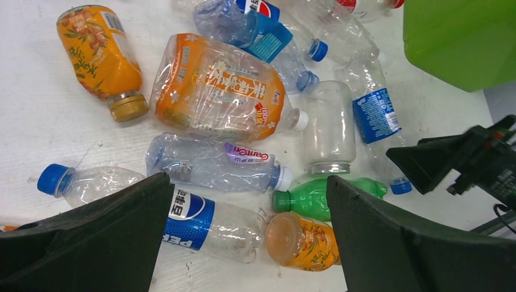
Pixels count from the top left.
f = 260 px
If someone looked at this image through the back of the sheet, on which side of the crushed orange-labelled bottle seen at (90, 30) would they see the purple label seen at (242, 155), left or right?
[a] left [b] right
Answer: a
Taking image rows numbered from the top, is the row of the crushed orange-labelled bottle seen at (90, 30) minus the row of the purple label seen at (242, 155) negative or positive?
[a] positive [b] negative
Answer: b
If the purple label seen at (242, 155) tows the crushed orange-labelled bottle seen at (90, 30) behind it, which way is the pair heading in the image, right or left?
[a] right [b] left
Answer: a
With respect to the small orange bottle seen at (300, 237), does a leftward slide of the gripper in the camera image move it away from it or toward it?
[a] toward it [b] away from it
Answer: b
